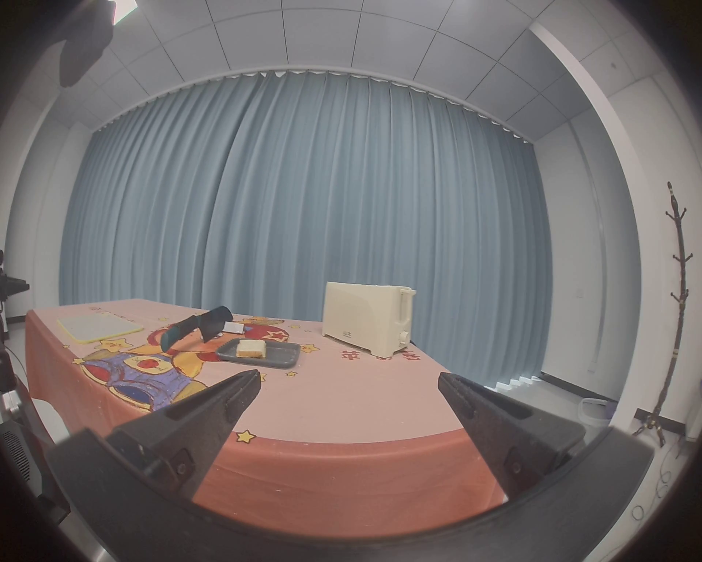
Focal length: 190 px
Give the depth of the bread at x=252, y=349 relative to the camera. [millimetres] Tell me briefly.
About 312 millimeters from the camera.
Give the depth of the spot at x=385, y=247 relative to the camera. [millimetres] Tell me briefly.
About 1246 millimeters from the camera.
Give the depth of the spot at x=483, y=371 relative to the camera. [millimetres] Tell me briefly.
About 1340 millimeters from the camera.
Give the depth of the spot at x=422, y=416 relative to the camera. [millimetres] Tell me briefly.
About 203 millimeters from the camera.
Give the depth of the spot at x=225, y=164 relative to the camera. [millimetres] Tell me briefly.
About 1123 millimeters from the camera.
